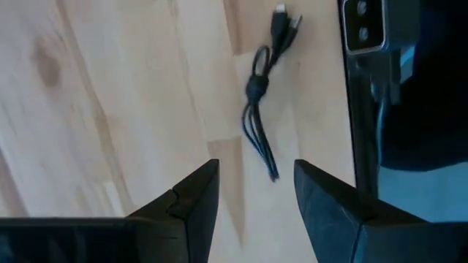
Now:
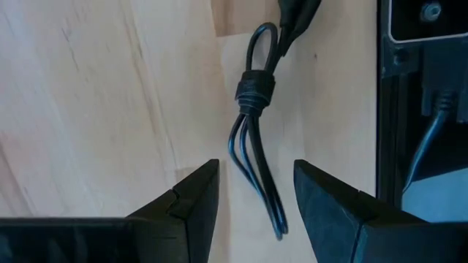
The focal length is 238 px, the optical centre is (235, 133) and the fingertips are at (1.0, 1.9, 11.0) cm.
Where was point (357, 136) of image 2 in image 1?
[335, 122]
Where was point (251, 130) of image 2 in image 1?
[254, 113]
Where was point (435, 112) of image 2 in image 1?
[380, 99]
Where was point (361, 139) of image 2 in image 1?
[338, 124]
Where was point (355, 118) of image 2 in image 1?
[332, 108]
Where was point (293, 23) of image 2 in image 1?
[280, 44]
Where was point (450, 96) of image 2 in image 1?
[386, 88]
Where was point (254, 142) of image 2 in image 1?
[256, 120]
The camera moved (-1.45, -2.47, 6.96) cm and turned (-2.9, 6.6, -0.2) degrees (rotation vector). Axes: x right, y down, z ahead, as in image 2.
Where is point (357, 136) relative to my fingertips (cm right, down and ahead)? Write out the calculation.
In image 1: (335, 122)
Lens distortion: small
Corrected for the turn = (335, 122) rotated by (2.9, -6.6, 0.2) degrees = (304, 111)
Disparity in x = 304 − 357 = -53 px
Pixels from centre = 304 − 235 = 69 px
Depth = (focal length × move right − pixels from centre × move ahead) / disparity = (238 × (-1.45) − 69 × 6.96) / (-53) = (-345.1 − 480.24) / (-53) = -825.34 / (-53) = 15.6 cm
Right of the camera = (x − centre x) × depth / focal length = (357 − 235) × 15.6 / 238 = 8.0 cm
Down from the camera = (y − centre y) × depth / focal length = (136 − 133) × 15.6 / 238 = 0.2 cm
From the fingertips = (right, down, depth) − fingertips = (8.0, 0.2, 15.6) − (1.0, 1.9, 11.0) = (7.0, -1.7, 4.6) cm
Between the fingers? no
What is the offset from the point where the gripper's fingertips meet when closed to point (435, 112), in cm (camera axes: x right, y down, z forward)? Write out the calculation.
In image 1: (380, 99)
Lens distortion: small
Corrected for the turn = (380, 99) rotated by (2.9, -6.6, 0.2) degrees = (346, 89)
Disparity in x = 346 − 435 = -89 px
Pixels from centre = 346 − 235 = 111 px
Depth = (focal length × move right − pixels from centre × move ahead) / disparity = (238 × (-1.45) − 111 × 6.96) / (-89) = (-345.1 − 772.56) / (-89) = -1117.66 / (-89) = 12.6 cm
Right of the camera ≈ 10.8 cm
Down from the camera ≈ -1.1 cm
From the fingertips = (right, down, depth) − fingertips = (10.8, -1.1, 12.6) − (1.0, 1.9, 11.0) = (9.8, -3.0, 1.6) cm
Between the fingers? no
